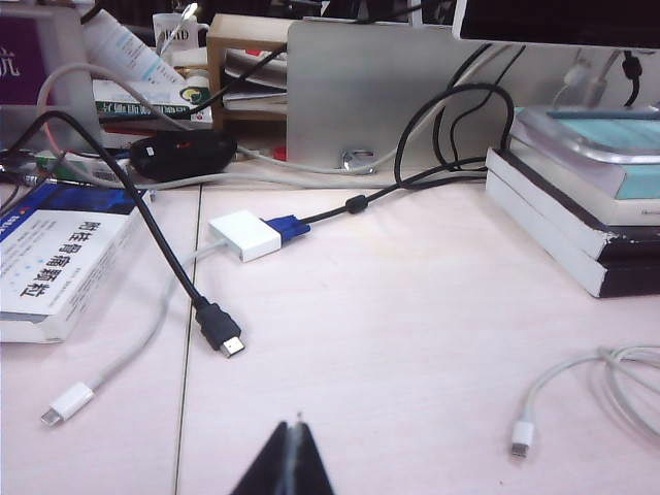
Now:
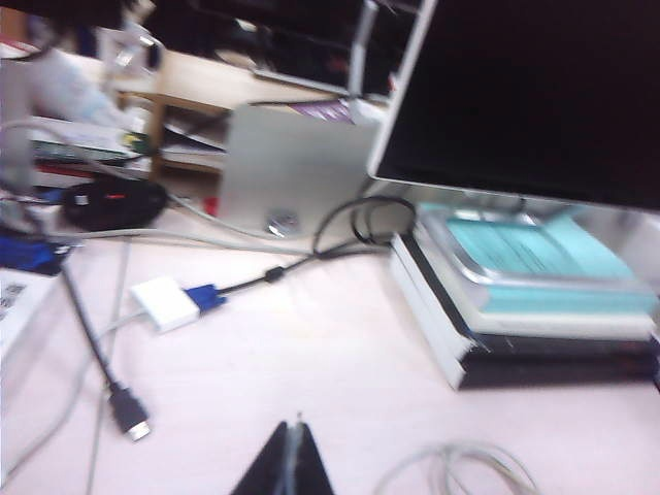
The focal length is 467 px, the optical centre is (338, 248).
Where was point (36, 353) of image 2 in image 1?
[117, 284]
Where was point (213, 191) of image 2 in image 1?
[282, 142]
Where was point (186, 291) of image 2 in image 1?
[265, 221]
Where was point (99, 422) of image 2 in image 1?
[188, 341]
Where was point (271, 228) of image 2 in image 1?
[347, 164]
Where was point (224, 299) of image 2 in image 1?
[307, 228]
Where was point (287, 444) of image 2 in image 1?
on the gripper
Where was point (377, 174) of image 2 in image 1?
[462, 34]
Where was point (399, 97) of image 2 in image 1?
out of view
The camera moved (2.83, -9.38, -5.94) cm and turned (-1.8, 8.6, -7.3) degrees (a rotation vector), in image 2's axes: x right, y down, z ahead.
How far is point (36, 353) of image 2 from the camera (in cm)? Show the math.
Same point in image 1: (117, 284)
Lens distortion: small
Corrected for the turn = (117, 284) rotated by (1.8, -8.6, 7.3) degrees = (22, 236)
Shift in y = 236 - 353 = -117 px
Pixels from centre = 236 - 248 = -12 px
Depth = (focal length × move down - pixels from centre × move ahead) / shift = (467 × (-9.38) - (-12) × (-5.94)) / (-117) = (-4380.46 - 71.28) / (-117) = -4451.74 / (-117) = 38.0 cm
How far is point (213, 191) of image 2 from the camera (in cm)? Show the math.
Same point in image 1: (282, 142)
Lens distortion: small
Corrected for the turn = (282, 142) rotated by (1.8, -8.6, 7.3) degrees = (224, 112)
Shift in y = 112 - 191 = -79 px
Pixels from centre = 112 - 248 = -136 px
Depth = (focal length × move down - pixels from centre × move ahead) / shift = (467 × (-9.38) - (-136) × (-5.94)) / (-79) = (-4380.46 - 807.84) / (-79) = -5188.3 / (-79) = 65.7 cm
